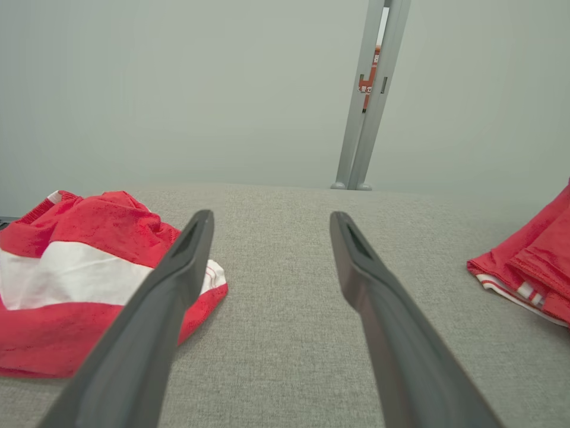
1. Check whether the point at (x=294, y=78) lies at a greater depth than the point at (x=459, y=144). (Y/N)
N
2. what depth is the point at (x=498, y=52) at
(Unit: centimetres) Reply in plain English.
Around 62.0 centimeters.
3. what's the gap in depth from the point at (x=349, y=229) to the point at (x=146, y=166)
(Unit: centimetres) Reply in plain English.
Roughly 60.9 centimeters.
4. What's the range from the camera to the point at (x=215, y=270), in centimetres? Reply in plain English.
The depth is 23.8 centimeters.
5. Give the depth of the point at (x=230, y=68) relative to the camera. (Unit: centimetres) Reply in plain English.
Somewhere near 60.2 centimeters.
6. Measure the point at (x=349, y=229) to the point at (x=215, y=270), straight line. (Unit: centimetres) Reply in plain English.
About 16.7 centimeters.
